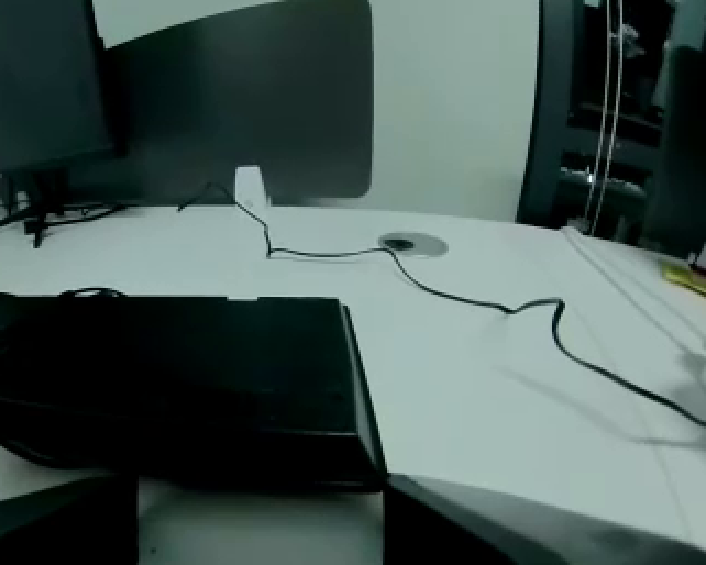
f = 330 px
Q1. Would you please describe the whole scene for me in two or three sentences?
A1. A white desk holds a large, dark, flat-topped object in front of the gripper, with a thin black cable winding across the surface to the right. Towards the back there are dark screen-like panels, a small white object and a round cable opening in the desk. A window-like area with hanging white cords is at the upper right, and something yellow sits at the right edge.

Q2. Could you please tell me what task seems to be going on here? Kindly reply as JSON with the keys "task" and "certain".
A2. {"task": "unclear; the gripper is positioned over a white desk, near a dark object", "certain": false}

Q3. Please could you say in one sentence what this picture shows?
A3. The picture shows a white desk seen from a gripper's camera, with a dark boxy object, a winding black cable and dark panels at the back.

Q4. What's the distance from my viewpoint to the spot at <141, 377>, in cm?
A4. 9.0 centimetres

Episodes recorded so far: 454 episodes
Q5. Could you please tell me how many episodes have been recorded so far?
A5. So far, 454 episodes have been recorded.

